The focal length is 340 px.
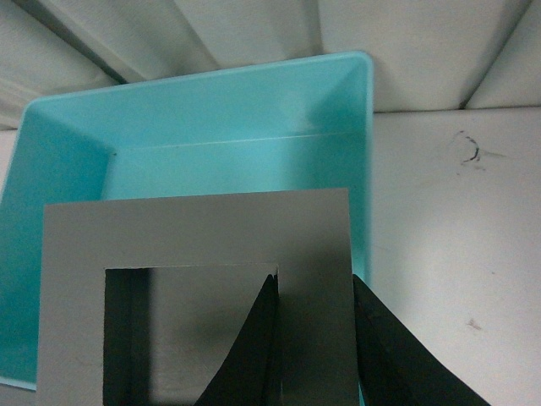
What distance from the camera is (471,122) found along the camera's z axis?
0.957 feet

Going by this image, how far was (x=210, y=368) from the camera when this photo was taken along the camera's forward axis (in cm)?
10.5

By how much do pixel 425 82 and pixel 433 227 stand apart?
11.7 centimetres

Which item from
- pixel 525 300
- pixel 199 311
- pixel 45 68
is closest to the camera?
pixel 199 311

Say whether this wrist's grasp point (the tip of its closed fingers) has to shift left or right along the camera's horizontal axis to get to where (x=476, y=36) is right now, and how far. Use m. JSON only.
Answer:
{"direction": "right", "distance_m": 0.121}

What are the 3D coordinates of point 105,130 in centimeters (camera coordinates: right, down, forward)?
(-17.9, -8.2, 36.0)

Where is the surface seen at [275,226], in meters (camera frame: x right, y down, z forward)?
(0.001, 0.005, 0.092)

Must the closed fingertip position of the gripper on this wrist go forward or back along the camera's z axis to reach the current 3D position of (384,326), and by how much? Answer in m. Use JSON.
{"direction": "back", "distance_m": 0.025}

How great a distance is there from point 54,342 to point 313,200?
0.281ft

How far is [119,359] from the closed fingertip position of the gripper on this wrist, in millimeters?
59

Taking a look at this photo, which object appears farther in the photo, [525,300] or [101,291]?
[525,300]

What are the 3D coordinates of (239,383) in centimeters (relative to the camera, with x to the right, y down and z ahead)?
(-0.6, 3.2, 6.2)

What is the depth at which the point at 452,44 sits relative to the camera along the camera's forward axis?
0.218 meters

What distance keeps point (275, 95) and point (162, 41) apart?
0.093 m

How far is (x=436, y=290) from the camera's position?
269 millimetres

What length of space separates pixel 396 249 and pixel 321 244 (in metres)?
0.217

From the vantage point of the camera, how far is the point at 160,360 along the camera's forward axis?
106mm

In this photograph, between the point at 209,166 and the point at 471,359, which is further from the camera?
the point at 209,166

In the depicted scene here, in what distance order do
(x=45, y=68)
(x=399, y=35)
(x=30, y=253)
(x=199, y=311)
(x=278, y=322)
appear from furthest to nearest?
(x=30, y=253) > (x=45, y=68) > (x=399, y=35) > (x=199, y=311) > (x=278, y=322)

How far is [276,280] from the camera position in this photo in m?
0.094

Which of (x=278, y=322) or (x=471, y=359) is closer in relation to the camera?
(x=278, y=322)

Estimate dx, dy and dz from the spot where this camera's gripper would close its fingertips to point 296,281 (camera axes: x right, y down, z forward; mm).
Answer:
(-1, -3, -11)

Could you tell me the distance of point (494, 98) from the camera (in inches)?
10.72

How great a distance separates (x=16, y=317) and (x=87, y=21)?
0.260 m

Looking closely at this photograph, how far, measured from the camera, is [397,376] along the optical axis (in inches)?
2.54

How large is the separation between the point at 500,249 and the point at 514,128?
0.337 ft

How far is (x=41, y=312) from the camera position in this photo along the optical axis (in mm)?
99
